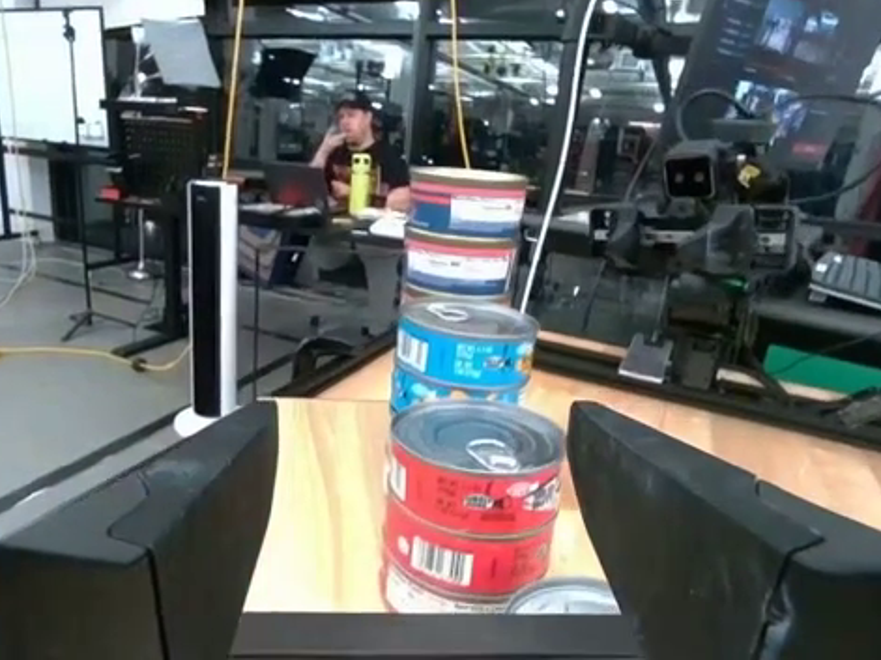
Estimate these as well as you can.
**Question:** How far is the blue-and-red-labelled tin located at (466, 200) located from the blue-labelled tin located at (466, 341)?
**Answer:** The distance is about 0.116 m.

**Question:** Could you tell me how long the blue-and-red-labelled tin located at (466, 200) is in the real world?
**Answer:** Around 0.077 m, longest side.

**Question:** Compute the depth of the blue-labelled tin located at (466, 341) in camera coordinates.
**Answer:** About 0.343 m.

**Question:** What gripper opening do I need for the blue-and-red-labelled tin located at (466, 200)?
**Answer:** Just about 0.044 m.

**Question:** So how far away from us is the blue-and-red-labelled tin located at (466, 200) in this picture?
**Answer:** Looks like 0.409 m.

